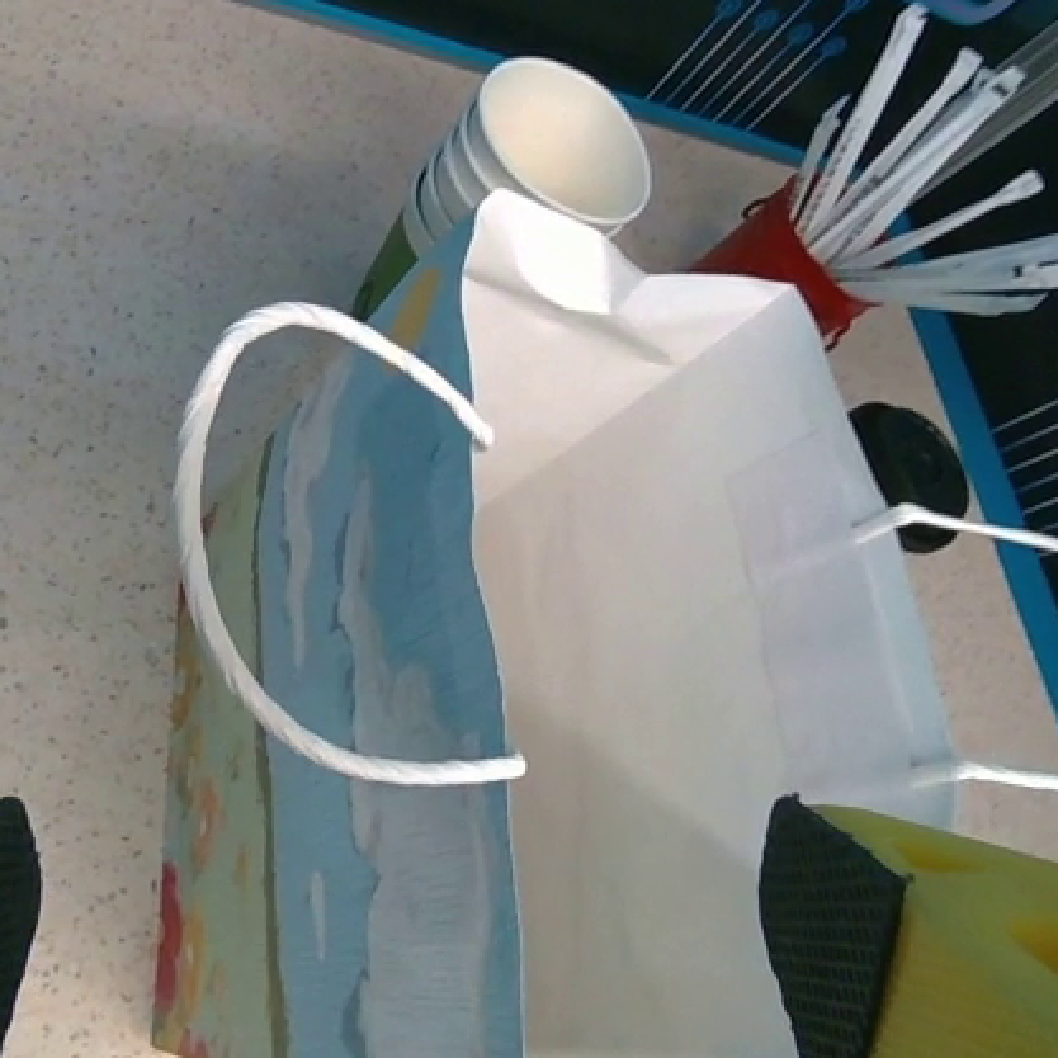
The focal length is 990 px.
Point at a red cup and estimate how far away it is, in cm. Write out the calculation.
Pixel: (767, 249)
Endpoints: (740, 226), (845, 332)
Size in the image = sqrt((845 - 740)^2 + (332 - 226)^2) = 149 px
True size ≈ 9.3 cm
Depth = focal length * true size / size in the image = 990 * 9.3 / 149 = 61.8 cm
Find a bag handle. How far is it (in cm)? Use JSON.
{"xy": [463, 772], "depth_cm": 16.8}
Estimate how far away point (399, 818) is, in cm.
21.4
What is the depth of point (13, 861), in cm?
8.8
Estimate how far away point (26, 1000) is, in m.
0.364
